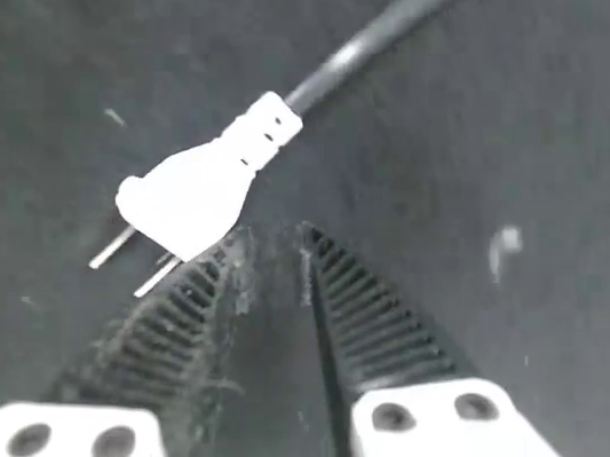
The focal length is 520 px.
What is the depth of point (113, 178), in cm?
11.1
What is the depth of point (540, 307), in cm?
17.1
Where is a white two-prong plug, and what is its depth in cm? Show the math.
Position in the image: (187, 204)
Endpoints: (92, 267), (299, 117)
Apparent span = √((299 - 92)² + (267 - 117)²) = 256 px
Physical span ≈ 5.7 cm
Depth = focal length · physical span / apparent span = 520 · 5.7 / 256 = 11.6 cm
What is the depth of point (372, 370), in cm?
8.7
